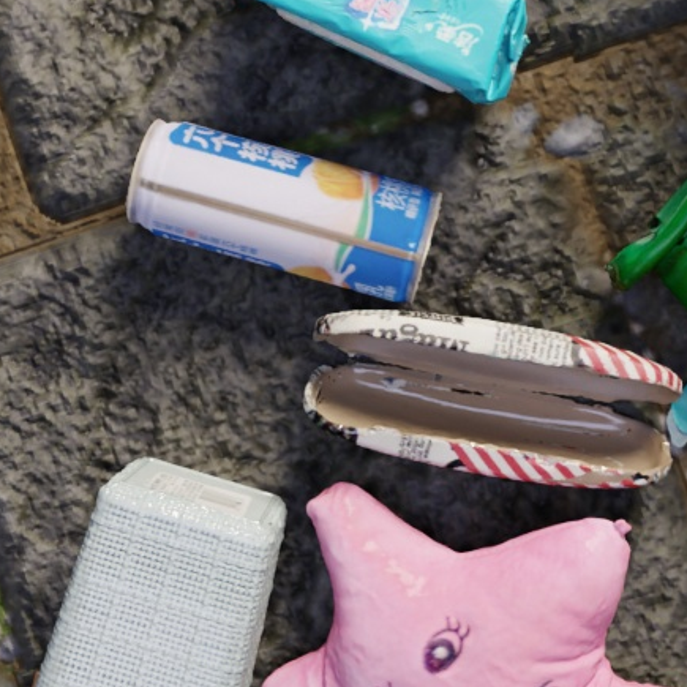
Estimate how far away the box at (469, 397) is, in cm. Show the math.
Opposite edges: (305, 385), (670, 449)
Actual span ≈ 16.4 cm
Apparent span = sqrt((670 - 305)^2 + (449 - 385)^2) = 371 px
Focal length ≈ 1450 px
Depth = focal length * actual span / apparent span = 1450 * 16.4 / 371 = 64.1 cm
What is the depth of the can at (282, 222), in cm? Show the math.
Opposite edges: (132, 168), (427, 252)
Actual span ≈ 13.8 cm
Apparent span = sqrt((427 - 132)^2 + (252 - 168)^2) = 307 px
Depth = focal length * actual span / apparent span = 1450 * 13.8 / 307 = 65.2 cm
